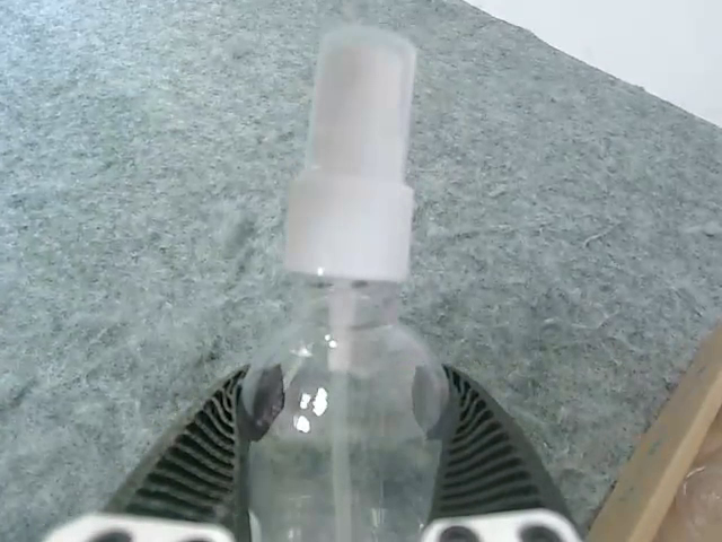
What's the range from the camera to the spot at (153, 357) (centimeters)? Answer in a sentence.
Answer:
The estimated depth of the spot at (153, 357) from the camera is 22.1 cm.
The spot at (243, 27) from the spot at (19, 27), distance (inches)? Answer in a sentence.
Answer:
The spot at (243, 27) and the spot at (19, 27) are 6.1 in apart.
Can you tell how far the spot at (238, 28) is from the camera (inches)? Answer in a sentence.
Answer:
From the lens, the spot at (238, 28) is about 14.0 in away.
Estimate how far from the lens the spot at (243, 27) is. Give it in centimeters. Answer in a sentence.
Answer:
Measured from the camera, the spot at (243, 27) is 35.8 cm away.
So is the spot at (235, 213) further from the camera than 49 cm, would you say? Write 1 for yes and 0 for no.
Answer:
0
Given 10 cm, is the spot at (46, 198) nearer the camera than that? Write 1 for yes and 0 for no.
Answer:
0
